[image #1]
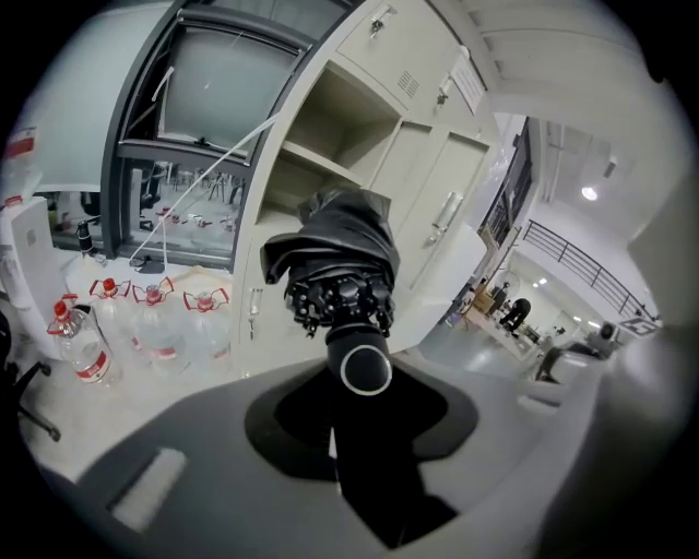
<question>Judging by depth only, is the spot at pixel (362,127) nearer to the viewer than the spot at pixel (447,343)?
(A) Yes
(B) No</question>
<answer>A</answer>
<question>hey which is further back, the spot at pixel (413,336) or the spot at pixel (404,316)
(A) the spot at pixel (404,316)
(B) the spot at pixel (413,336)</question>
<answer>B</answer>
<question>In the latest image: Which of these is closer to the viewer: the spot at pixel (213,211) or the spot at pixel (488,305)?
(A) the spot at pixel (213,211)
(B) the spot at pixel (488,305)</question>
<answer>A</answer>
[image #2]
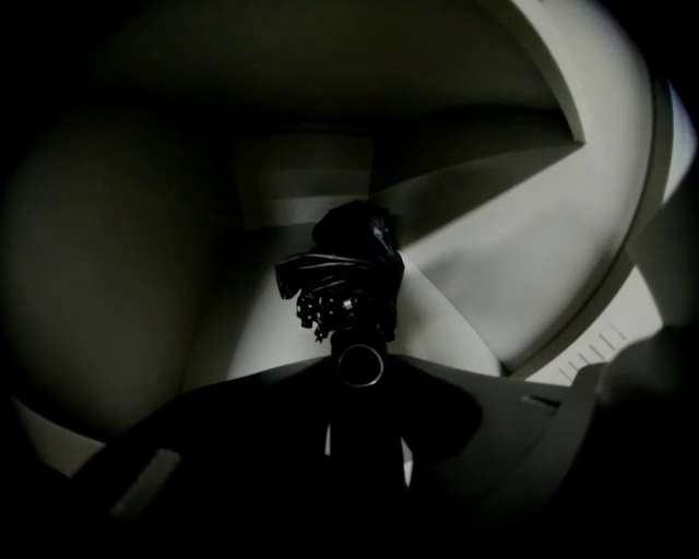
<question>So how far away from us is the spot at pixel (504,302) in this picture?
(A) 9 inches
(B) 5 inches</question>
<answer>B</answer>
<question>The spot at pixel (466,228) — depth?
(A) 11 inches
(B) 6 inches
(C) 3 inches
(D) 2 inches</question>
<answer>B</answer>
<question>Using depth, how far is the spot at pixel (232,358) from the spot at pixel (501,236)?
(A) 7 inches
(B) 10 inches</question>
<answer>B</answer>
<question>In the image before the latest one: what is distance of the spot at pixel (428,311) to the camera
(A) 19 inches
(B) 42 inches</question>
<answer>B</answer>
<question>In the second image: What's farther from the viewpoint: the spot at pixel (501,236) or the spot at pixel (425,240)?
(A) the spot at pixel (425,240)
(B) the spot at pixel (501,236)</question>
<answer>A</answer>
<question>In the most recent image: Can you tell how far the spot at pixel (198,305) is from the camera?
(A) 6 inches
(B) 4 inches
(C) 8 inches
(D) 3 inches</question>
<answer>A</answer>
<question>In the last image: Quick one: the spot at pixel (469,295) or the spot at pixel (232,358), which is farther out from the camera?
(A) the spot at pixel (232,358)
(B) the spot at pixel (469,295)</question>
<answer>B</answer>
